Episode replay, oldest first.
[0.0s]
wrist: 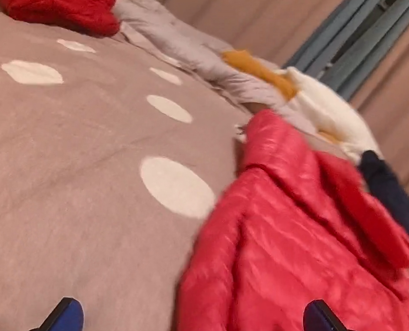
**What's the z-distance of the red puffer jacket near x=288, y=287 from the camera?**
Approximately 0.144 metres.

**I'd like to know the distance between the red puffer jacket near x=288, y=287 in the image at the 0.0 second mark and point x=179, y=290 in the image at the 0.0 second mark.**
approx 0.066 metres

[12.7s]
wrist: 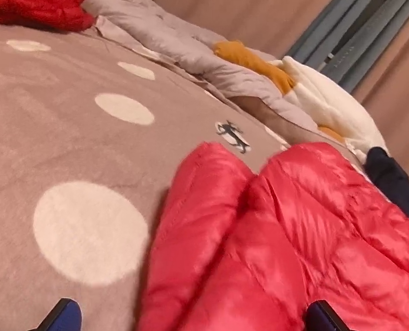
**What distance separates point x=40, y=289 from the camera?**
Looks like 0.093 metres.

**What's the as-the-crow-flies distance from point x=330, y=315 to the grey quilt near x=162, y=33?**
About 0.779 metres, straight-line.

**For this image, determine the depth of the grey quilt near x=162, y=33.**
Estimated at 0.703 metres.

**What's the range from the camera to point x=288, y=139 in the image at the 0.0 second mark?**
It's roughly 0.347 metres from the lens.

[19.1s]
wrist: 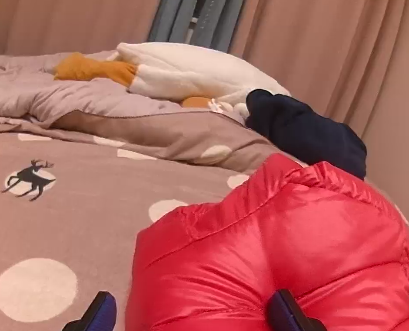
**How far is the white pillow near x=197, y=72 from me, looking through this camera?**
0.687 metres from the camera.

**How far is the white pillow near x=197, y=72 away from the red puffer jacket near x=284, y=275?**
approx 0.650 metres

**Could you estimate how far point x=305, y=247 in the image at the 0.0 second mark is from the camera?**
The camera is 0.212 metres from point x=305, y=247 in the image at the 0.0 second mark.

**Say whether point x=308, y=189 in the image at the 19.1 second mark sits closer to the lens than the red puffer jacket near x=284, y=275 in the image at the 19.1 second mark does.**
No

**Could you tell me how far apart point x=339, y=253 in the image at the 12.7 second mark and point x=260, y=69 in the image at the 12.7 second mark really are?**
Roughly 0.765 metres in a straight line.

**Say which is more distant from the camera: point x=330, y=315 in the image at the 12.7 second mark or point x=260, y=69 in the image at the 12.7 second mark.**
Point x=260, y=69 in the image at the 12.7 second mark, by depth.

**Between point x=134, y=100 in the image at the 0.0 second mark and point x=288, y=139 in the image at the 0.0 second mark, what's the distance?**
It comes to 0.200 metres.

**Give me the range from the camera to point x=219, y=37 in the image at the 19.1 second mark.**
Close to 1.224 metres.

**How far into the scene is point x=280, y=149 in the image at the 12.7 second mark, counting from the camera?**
Approximately 0.555 metres.

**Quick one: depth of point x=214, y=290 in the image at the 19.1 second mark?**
0.102 metres from the camera.

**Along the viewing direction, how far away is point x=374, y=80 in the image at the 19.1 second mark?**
Maybe 1.309 metres.

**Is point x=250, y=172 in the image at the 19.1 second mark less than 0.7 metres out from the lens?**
Yes

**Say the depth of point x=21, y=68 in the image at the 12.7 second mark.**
It's roughly 0.242 metres from the lens.

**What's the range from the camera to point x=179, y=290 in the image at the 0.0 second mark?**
Around 0.133 metres.

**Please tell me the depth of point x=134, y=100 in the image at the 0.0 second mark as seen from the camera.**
0.314 metres, roughly.

